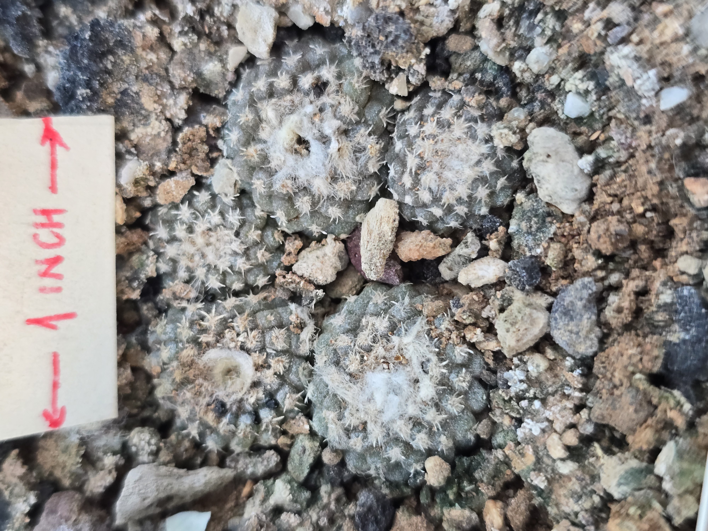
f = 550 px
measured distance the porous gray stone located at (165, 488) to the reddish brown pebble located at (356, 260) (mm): 25
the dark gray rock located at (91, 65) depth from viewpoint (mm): 46
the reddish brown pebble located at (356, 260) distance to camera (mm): 50
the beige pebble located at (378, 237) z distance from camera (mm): 46
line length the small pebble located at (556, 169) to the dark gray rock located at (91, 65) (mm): 38
